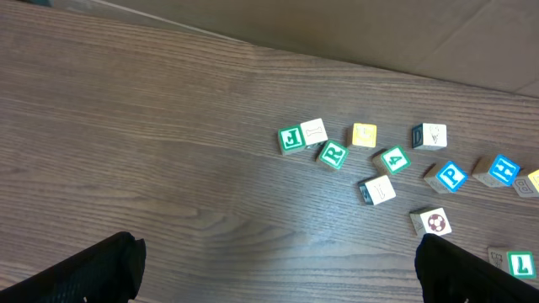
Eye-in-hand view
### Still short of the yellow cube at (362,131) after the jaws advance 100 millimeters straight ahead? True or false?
True.

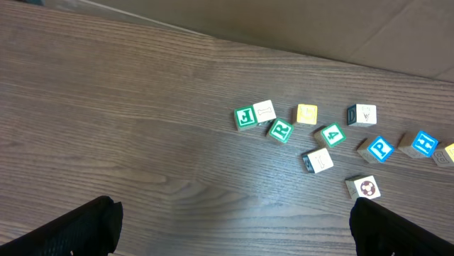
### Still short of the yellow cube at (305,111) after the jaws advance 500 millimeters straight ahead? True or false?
False.

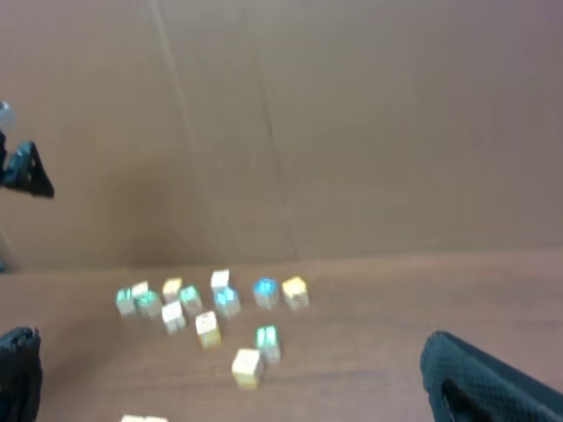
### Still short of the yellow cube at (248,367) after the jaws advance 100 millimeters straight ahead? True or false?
True.

